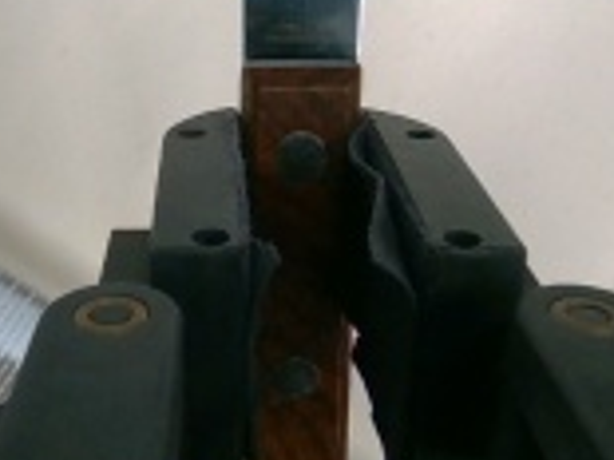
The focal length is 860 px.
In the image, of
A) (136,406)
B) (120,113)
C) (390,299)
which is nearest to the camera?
(136,406)

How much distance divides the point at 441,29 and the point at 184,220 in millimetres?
107

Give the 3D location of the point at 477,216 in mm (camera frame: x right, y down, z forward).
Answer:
(17, -1, 86)

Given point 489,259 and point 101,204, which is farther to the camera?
point 101,204

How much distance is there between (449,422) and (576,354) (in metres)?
0.016

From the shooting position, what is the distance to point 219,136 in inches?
3.94

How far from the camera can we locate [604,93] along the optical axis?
19.1 cm

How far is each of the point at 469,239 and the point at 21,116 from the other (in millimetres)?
96

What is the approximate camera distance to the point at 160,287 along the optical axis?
7.9cm

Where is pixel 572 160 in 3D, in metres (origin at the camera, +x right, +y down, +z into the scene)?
(0.057, -0.015, 0.191)

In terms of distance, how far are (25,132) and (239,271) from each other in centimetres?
8.6

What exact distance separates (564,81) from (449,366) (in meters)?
0.121

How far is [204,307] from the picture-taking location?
0.261 feet

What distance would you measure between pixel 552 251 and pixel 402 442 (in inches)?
4.66

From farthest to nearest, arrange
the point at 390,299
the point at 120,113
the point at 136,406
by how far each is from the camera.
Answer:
the point at 120,113, the point at 390,299, the point at 136,406

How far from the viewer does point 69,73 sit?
0.496ft

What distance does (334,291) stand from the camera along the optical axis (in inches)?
3.93

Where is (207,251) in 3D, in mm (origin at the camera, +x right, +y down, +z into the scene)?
(-9, 2, 78)

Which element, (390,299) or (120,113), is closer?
(390,299)

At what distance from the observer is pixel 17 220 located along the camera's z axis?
6.00 inches

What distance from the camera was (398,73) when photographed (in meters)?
0.173

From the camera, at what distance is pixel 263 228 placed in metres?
0.098

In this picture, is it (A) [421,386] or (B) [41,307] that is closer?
(A) [421,386]
